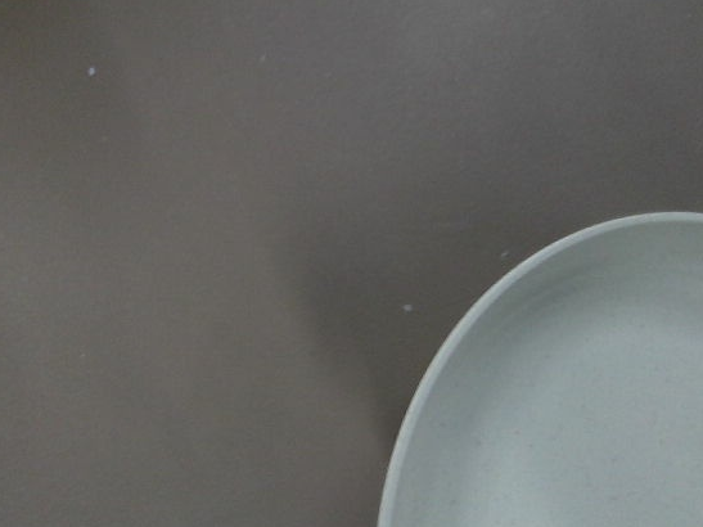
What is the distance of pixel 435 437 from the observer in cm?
18.3

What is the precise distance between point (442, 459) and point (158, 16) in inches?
7.00

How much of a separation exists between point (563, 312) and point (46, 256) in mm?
167

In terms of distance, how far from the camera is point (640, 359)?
19.7 centimetres

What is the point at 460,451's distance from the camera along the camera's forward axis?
184mm

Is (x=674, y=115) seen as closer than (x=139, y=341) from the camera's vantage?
No

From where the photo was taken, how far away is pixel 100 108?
7.94 inches

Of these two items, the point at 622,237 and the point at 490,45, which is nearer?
the point at 622,237

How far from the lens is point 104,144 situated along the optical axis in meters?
0.200

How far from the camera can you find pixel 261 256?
0.652 ft

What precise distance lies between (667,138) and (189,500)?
20.8cm

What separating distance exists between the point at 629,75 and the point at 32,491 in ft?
0.813

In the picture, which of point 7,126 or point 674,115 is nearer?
point 7,126

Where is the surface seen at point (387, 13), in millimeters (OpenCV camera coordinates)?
(13, -92, 219)

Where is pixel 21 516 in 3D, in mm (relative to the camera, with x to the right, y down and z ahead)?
(-99, 76, 178)

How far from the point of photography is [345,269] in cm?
20.1

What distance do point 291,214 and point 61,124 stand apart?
0.274 feet

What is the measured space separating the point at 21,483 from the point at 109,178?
0.099 meters

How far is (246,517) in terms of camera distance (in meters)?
0.184

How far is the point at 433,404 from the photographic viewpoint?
183 mm

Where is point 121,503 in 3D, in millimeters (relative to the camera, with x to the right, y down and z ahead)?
(-70, 73, 181)
